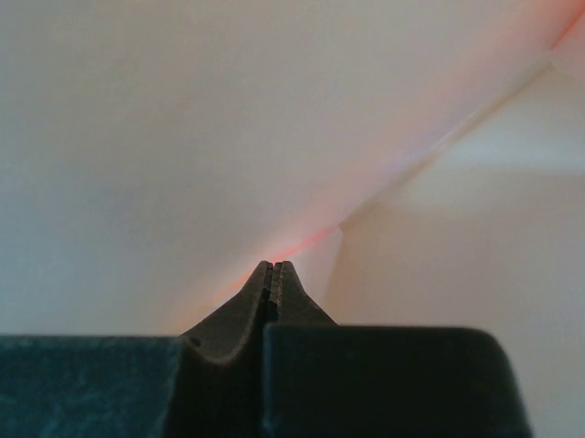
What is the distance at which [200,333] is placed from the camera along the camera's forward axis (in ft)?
0.26

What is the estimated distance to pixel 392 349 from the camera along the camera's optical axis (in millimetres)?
33

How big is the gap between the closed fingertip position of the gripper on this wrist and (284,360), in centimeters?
11.7

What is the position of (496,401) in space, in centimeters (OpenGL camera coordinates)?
(1.6, -1.4, -3.0)

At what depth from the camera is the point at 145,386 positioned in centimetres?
3.1

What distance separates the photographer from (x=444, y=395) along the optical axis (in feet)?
0.10

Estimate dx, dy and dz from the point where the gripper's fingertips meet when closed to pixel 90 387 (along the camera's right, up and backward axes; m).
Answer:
(-0.009, 0.006, 0.119)

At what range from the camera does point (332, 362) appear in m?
0.03

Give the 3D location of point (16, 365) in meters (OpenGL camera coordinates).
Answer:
(-0.022, -0.012, -0.031)

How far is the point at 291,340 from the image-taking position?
3.3cm

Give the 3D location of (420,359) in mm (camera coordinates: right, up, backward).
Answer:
(10, -11, -32)

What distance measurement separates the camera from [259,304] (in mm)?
98

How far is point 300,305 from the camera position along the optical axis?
9.9 centimetres

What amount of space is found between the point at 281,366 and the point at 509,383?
1.8 centimetres

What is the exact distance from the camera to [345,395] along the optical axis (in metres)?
0.03
